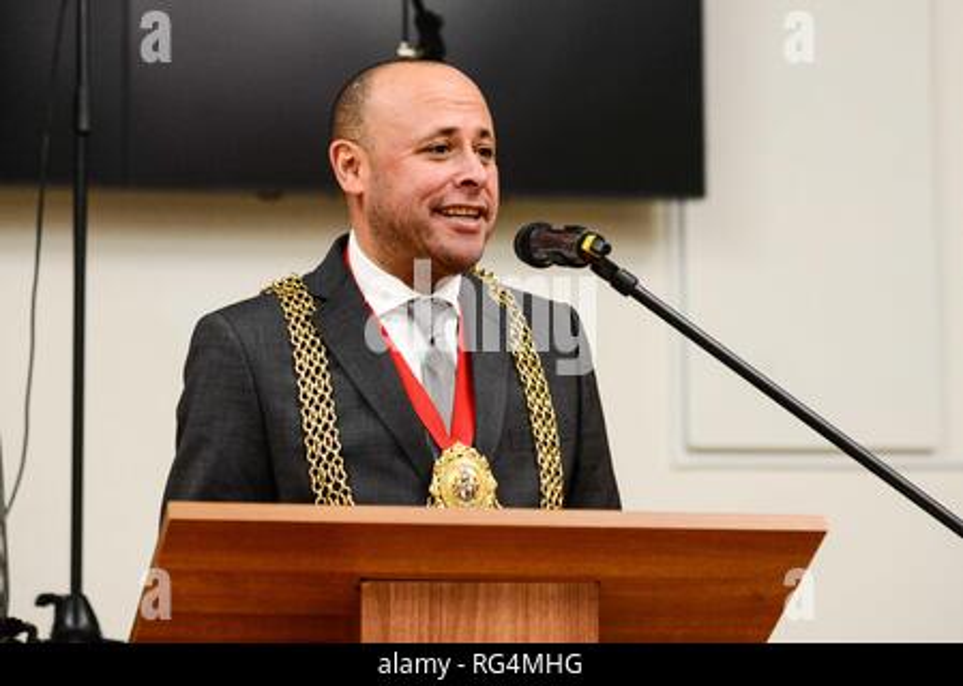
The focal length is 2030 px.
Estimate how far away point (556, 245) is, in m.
2.961
